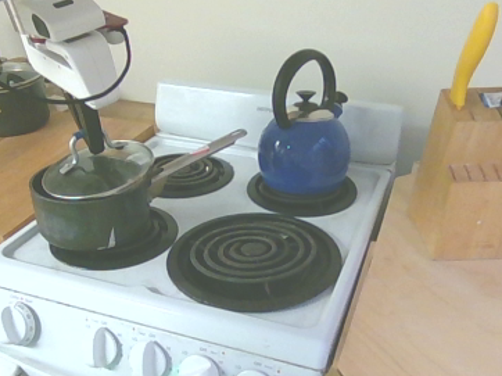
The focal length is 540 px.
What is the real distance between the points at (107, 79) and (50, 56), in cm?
10.6
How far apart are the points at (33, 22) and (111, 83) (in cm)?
10.0
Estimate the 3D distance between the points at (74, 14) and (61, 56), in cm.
6.7
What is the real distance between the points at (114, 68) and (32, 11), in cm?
9.9
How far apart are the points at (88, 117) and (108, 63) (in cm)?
11.7
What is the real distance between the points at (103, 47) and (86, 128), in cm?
14.0
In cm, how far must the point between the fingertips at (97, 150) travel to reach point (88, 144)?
1.8
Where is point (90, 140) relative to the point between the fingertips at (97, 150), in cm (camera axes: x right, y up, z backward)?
-0.2, 0.8, 2.6
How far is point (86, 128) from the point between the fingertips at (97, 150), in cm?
4.7
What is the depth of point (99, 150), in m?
0.73
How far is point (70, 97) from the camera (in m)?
0.69
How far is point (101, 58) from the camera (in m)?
0.59
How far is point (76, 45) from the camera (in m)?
0.57
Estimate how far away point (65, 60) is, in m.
0.61
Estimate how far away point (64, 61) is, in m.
0.62
